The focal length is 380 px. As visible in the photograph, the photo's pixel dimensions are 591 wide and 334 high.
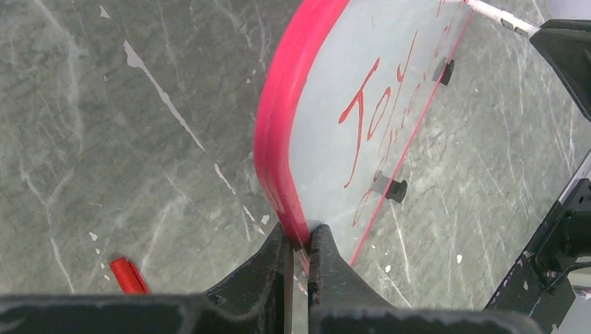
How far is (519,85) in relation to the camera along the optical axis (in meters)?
0.526

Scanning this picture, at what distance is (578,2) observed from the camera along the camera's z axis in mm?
604

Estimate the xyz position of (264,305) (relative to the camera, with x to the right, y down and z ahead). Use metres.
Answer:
(-0.006, 0.026, 0.070)

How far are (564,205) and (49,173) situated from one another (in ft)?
2.058

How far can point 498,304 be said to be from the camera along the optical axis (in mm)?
443

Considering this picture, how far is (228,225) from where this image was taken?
31.5 centimetres

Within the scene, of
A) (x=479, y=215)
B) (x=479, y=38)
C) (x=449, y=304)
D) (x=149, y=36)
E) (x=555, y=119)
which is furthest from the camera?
(x=555, y=119)

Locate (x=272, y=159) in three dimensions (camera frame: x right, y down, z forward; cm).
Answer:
(-0.5, -0.2, 9.1)

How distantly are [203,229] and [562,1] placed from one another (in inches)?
27.31

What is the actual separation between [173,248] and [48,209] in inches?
3.35

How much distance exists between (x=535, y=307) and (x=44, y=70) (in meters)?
0.584

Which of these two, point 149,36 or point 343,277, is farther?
point 149,36

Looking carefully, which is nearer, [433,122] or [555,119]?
[433,122]

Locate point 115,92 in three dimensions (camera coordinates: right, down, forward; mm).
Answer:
(-132, -54, 291)

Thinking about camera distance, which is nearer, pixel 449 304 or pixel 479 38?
pixel 449 304

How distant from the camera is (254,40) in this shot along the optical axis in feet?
1.140

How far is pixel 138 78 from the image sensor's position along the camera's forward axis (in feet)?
0.985

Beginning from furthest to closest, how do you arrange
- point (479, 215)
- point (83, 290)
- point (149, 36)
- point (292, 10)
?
1. point (479, 215)
2. point (292, 10)
3. point (149, 36)
4. point (83, 290)

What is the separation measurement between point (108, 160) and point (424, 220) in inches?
12.25

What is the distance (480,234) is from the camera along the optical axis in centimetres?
44.7

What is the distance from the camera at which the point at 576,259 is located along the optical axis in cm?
51.7

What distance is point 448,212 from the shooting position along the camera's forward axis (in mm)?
428

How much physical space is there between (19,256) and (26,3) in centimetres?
17.1
